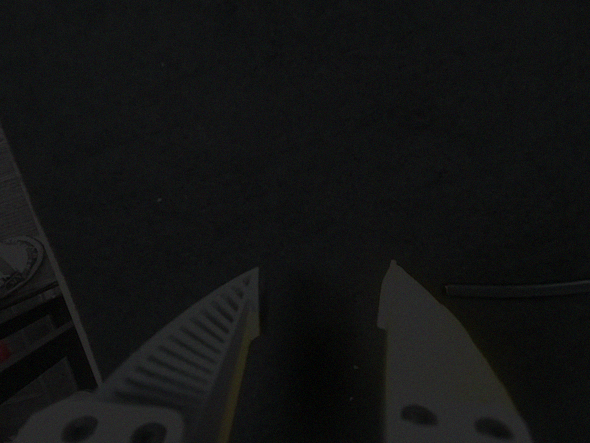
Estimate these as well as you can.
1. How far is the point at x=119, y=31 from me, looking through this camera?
roughly 14.4 cm
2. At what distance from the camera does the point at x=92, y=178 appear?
roughly 15.1 cm
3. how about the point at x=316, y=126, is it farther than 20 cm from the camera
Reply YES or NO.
NO
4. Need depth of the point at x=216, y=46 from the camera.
roughly 14.2 cm
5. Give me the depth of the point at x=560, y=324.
roughly 14.3 cm
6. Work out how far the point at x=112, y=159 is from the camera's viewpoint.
roughly 14.9 cm
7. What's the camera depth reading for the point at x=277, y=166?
roughly 14.5 cm
